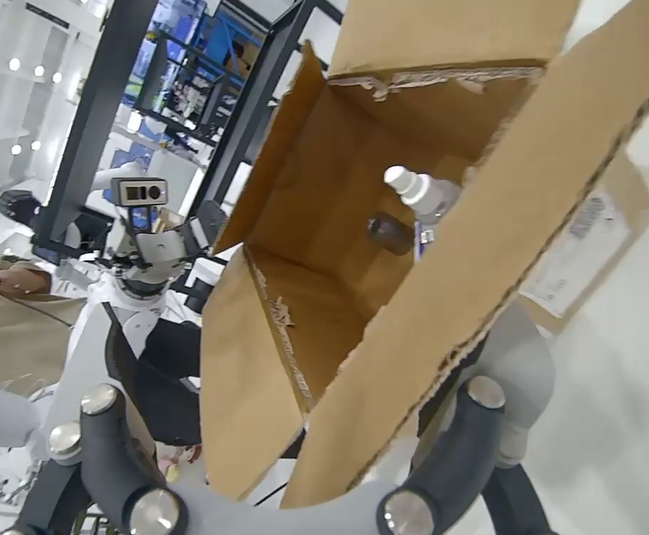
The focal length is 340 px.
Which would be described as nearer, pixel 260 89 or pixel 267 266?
pixel 267 266

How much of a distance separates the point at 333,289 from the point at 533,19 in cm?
34.7

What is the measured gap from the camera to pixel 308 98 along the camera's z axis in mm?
386

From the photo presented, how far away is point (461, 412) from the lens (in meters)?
0.072

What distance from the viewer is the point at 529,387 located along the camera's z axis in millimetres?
80

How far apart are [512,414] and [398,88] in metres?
0.276

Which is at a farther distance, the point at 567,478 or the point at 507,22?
the point at 567,478

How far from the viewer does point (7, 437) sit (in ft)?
1.706

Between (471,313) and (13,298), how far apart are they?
1.004m

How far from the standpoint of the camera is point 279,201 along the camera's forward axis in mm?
454

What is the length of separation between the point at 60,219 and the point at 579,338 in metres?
0.952

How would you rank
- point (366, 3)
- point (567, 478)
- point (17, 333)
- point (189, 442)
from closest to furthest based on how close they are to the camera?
point (567, 478), point (366, 3), point (17, 333), point (189, 442)

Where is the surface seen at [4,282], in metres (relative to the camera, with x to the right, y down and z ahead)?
(-0.741, 0.038, 0.724)

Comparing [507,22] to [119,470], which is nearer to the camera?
[119,470]

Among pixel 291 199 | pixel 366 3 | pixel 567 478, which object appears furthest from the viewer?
pixel 291 199

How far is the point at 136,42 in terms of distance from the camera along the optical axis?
2.559 ft

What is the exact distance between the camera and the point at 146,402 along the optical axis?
0.834 m

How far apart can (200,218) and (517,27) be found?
348mm

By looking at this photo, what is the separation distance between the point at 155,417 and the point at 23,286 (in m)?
0.452

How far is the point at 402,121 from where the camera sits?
38.1 cm

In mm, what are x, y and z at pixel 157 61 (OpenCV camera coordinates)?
(-729, -891, 1408)

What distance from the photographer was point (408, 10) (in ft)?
0.859

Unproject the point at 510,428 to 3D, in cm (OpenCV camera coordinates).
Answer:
(4.2, 3.6, 7.9)
